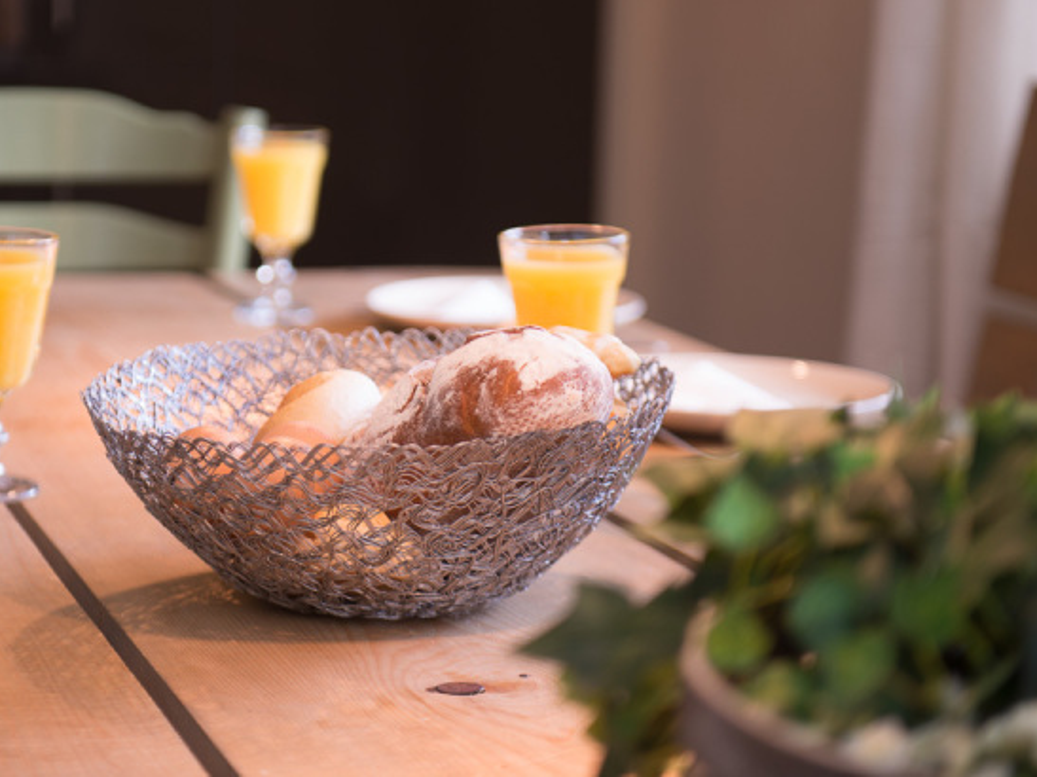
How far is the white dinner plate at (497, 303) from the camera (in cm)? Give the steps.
Edge pixels: (367, 301), (644, 301)
Real size ≈ 23.4 cm
Size in pixels = 644 - 367 = 277 px
Focal length ≈ 1780 px
Distance = focal length × real size / size in pixels = 1780 × 23.4 / 277 = 150.4 cm
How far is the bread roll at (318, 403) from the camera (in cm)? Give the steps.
Edge pixels: (255, 440), (380, 392)
Real size ≈ 6.1 cm
Size in pixels = √((380 - 255)² + (440 - 392)²) = 134 px
Distance = focal length × real size / size in pixels = 1780 × 6.1 / 134 = 81.0 cm
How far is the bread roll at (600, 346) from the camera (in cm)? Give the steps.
Edge pixels: (565, 326), (630, 374)
Real size ≈ 4.1 cm
Size in pixels = √((630 - 565)² + (374 - 326)²) = 81 px
Distance = focal length × real size / size in pixels = 1780 × 4.1 / 81 = 90.1 cm
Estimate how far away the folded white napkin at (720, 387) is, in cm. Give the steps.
Edge pixels: (675, 387), (790, 403)
Real size ≈ 7.8 cm
Size in pixels = √((790 - 675)² + (403 - 387)²) = 116 px
Distance = focal length × real size / size in pixels = 1780 × 7.8 / 116 = 119.7 cm
